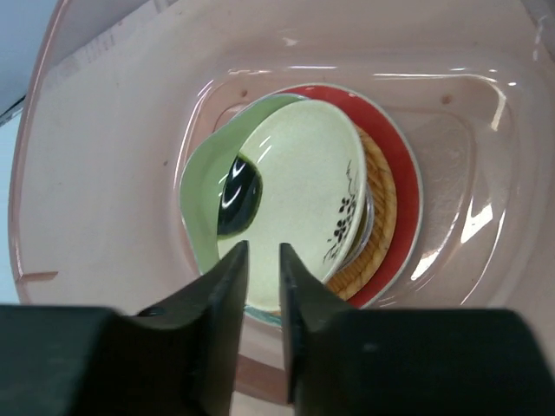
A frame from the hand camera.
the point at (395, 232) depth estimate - 252 mm
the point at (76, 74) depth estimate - 531 mm
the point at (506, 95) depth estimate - 270 mm
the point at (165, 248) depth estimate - 400 mm
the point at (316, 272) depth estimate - 209 mm
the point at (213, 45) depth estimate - 414 mm
